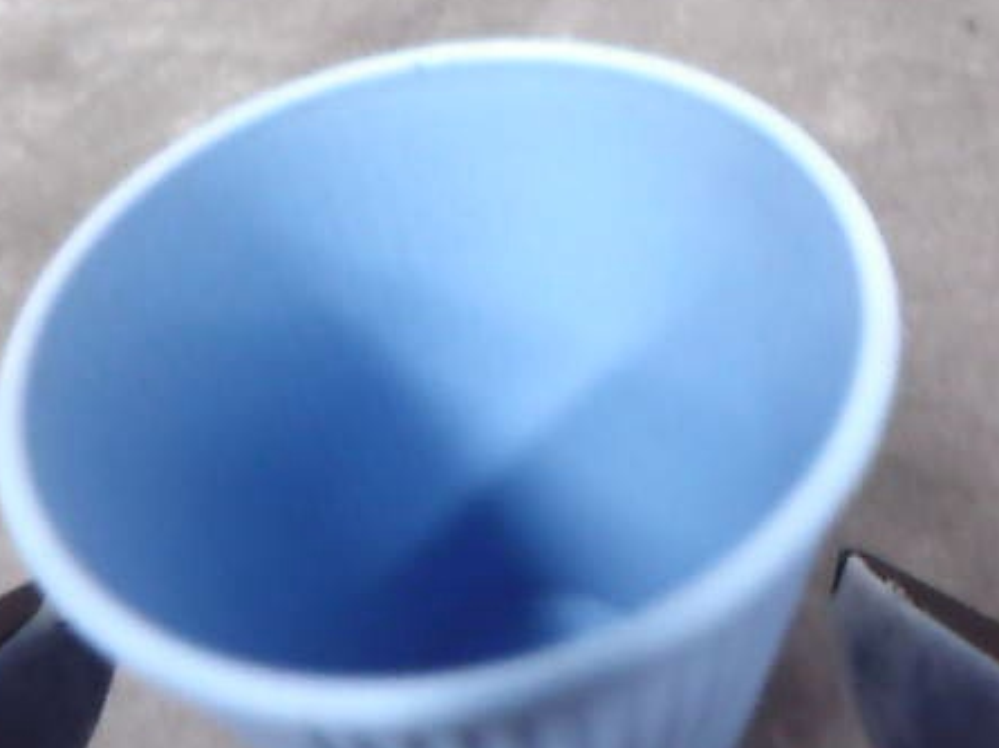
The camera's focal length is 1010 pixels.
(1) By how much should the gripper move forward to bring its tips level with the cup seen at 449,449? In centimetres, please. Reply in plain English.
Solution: 2.8 centimetres.
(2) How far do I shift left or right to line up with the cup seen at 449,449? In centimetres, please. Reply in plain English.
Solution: Best guess: 0.6 centimetres to the left.
